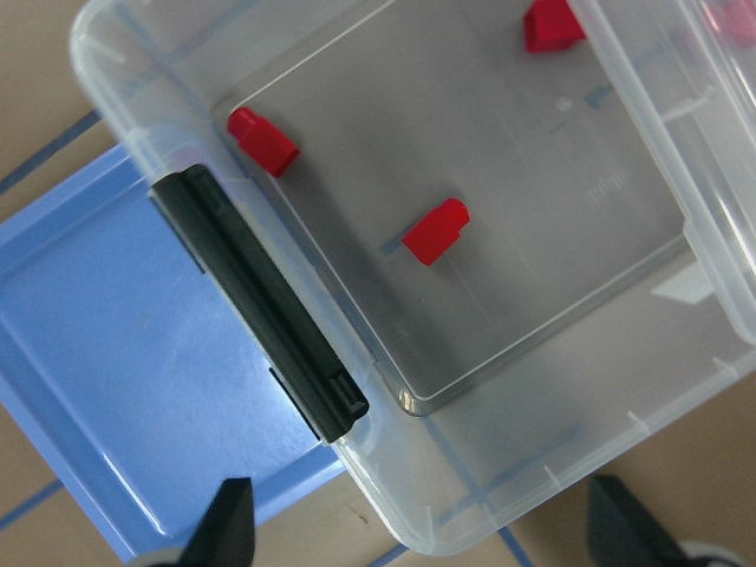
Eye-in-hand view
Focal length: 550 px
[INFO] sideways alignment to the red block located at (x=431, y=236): 29 mm to the right
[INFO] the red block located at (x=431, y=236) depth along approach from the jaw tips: 300 mm
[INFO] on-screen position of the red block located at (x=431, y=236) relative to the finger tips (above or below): above
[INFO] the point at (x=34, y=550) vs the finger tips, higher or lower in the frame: lower
